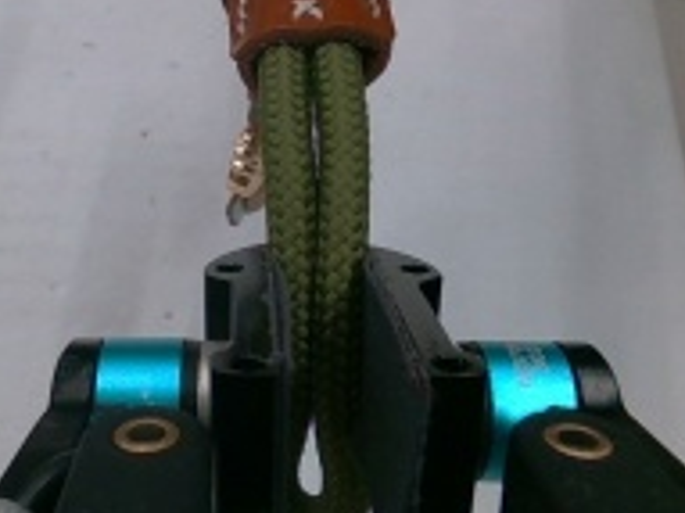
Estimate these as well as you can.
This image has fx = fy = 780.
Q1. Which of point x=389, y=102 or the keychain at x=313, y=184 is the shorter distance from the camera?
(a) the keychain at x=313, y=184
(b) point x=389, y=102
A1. (a) the keychain at x=313, y=184

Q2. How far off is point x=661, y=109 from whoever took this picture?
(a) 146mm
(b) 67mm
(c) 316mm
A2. (c) 316mm

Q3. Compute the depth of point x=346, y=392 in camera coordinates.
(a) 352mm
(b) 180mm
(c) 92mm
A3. (c) 92mm

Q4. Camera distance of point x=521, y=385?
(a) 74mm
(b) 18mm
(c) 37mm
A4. (a) 74mm

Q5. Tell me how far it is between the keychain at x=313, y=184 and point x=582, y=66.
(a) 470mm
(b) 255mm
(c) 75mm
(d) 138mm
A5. (b) 255mm

